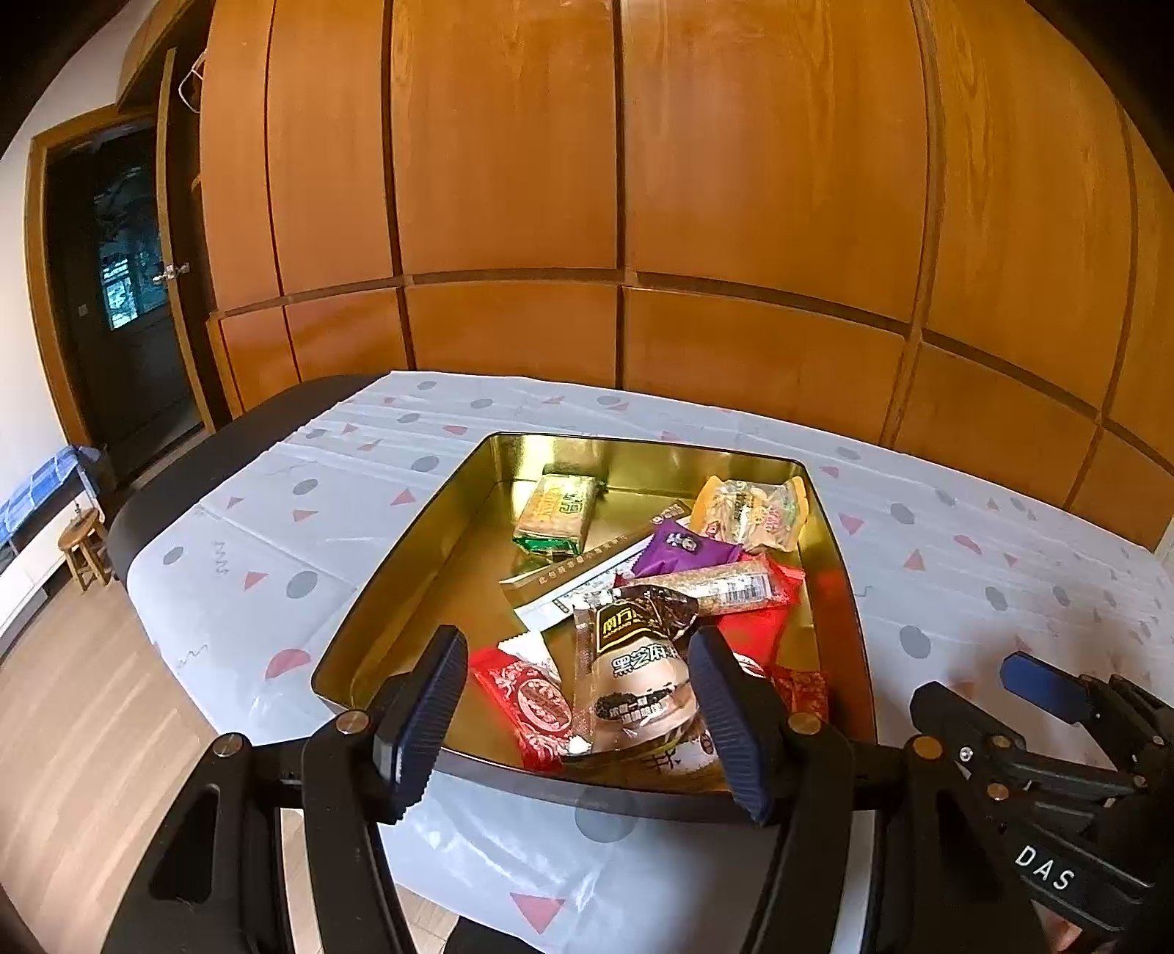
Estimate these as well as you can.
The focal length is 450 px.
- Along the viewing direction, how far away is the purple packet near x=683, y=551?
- I'd estimate 29.4 centimetres.
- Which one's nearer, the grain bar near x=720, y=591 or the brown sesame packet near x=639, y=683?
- The nearer one is the brown sesame packet.
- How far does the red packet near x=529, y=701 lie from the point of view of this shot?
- Close to 21.7 centimetres.
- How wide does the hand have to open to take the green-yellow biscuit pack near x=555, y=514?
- I'd put it at 5.1 centimetres.
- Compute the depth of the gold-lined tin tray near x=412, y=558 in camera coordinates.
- Around 28.7 centimetres.
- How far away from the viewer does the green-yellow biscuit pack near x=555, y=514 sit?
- The depth is 33.7 centimetres.
